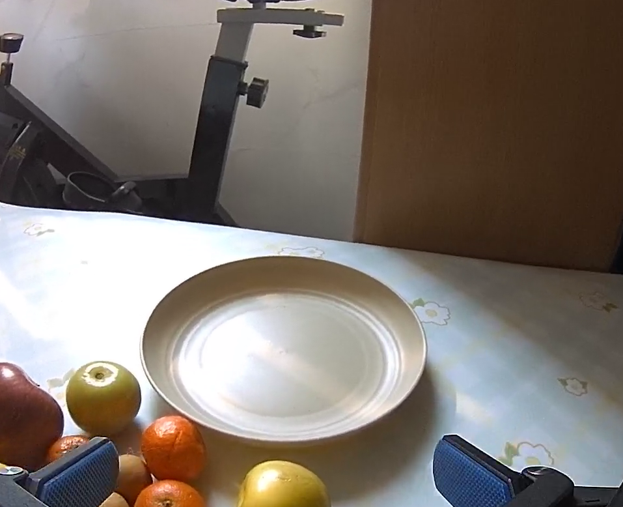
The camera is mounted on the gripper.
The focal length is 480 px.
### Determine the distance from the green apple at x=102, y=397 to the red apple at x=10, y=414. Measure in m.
0.057 metres

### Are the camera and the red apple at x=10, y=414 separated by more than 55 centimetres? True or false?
false

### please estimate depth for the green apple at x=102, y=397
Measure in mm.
255 millimetres

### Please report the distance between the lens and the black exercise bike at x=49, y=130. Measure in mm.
866 millimetres

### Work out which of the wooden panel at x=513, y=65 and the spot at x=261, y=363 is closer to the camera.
the spot at x=261, y=363

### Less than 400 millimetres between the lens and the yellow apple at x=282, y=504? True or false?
true

